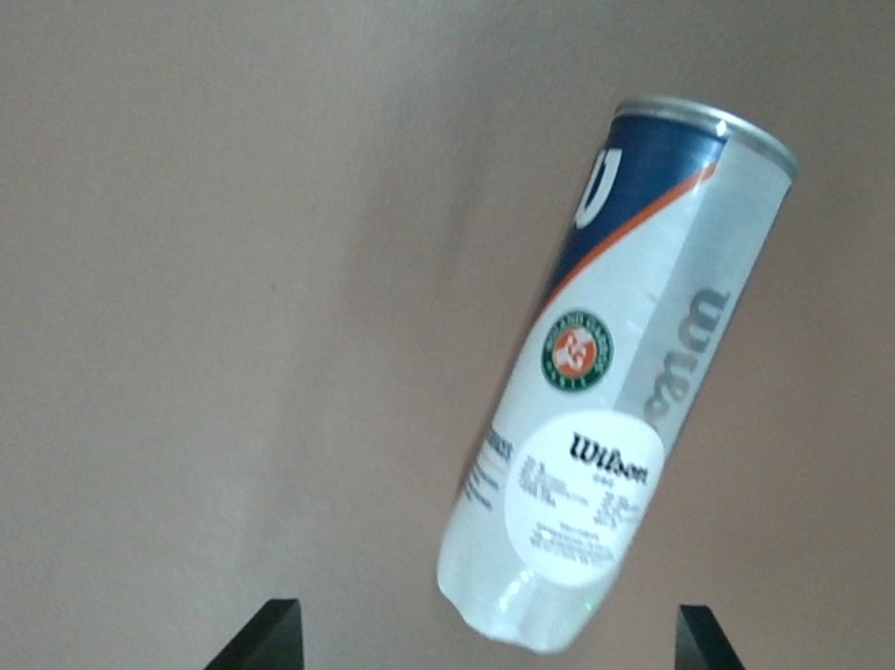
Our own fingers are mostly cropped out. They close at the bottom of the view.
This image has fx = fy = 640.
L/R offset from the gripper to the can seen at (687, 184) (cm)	6 to the right
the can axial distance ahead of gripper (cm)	6
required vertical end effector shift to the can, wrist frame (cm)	13 up
